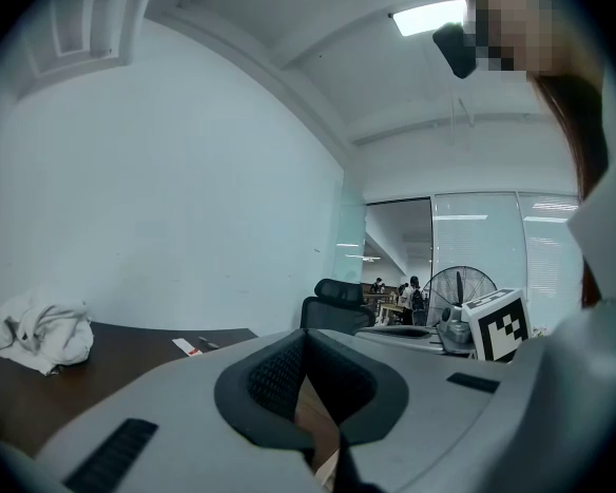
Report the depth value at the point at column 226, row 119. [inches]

33.2 inches

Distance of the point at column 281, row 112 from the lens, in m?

1.213 metres

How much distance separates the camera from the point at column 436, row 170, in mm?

1898 millimetres

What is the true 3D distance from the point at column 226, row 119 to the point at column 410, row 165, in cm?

259.4 centimetres

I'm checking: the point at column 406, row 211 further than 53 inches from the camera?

Yes

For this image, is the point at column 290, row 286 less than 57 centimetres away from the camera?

No

